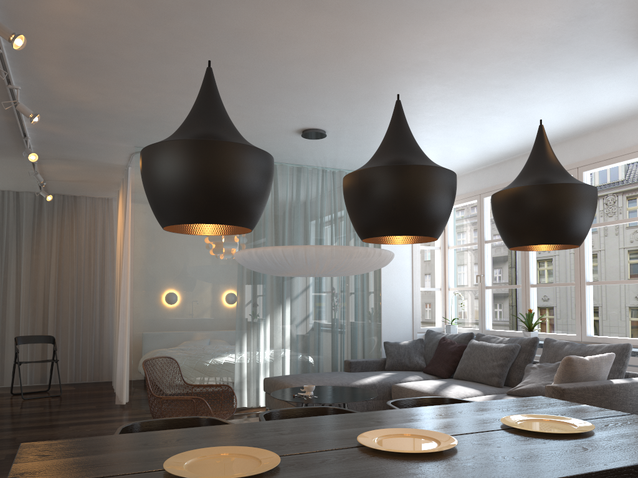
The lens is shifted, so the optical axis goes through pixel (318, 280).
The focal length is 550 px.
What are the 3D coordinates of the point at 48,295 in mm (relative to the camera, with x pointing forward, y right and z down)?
(7872, -3868, 214)

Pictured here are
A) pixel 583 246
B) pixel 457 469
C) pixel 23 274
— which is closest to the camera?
pixel 457 469

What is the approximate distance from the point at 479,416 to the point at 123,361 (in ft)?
15.7

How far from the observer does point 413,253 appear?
6891mm

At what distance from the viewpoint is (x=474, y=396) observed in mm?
4610

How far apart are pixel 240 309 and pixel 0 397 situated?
3.56 meters

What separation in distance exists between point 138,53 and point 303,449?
9.31 feet

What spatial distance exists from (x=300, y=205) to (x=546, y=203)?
4.38 meters

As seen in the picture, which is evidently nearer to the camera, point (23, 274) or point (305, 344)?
point (305, 344)

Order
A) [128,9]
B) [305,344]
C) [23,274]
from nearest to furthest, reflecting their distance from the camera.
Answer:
[128,9]
[305,344]
[23,274]

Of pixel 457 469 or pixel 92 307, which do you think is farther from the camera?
pixel 92 307

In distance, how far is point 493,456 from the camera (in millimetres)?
1809

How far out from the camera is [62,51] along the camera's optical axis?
3.51m

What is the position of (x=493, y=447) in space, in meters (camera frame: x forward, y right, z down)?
(1.92, 0.61, 0.58)

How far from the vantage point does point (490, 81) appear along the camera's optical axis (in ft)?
13.1

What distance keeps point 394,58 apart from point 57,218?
20.0 ft

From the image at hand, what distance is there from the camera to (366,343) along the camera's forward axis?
6585 mm

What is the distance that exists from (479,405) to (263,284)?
3.70 meters

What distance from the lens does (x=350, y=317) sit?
651 centimetres

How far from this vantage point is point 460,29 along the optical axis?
10.6ft

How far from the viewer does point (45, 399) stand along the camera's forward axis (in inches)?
269

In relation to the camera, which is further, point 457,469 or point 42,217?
point 42,217

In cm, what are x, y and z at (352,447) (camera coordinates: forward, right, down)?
(193, 12, 59)
